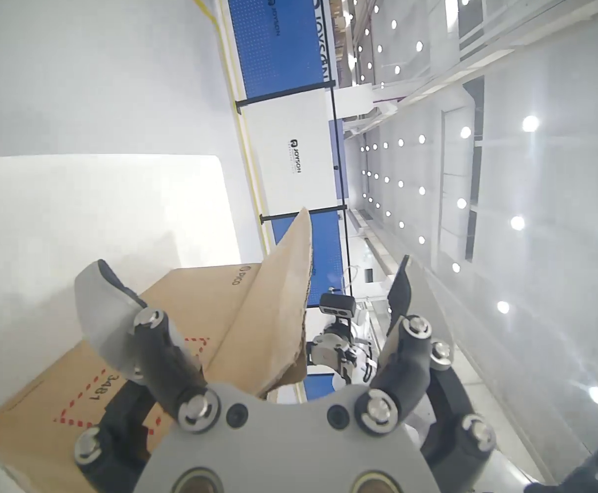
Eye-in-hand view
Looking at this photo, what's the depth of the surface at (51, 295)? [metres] 0.20
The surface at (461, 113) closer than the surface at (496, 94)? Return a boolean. false
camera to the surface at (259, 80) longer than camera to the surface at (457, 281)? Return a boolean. false
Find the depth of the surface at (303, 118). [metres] 2.68
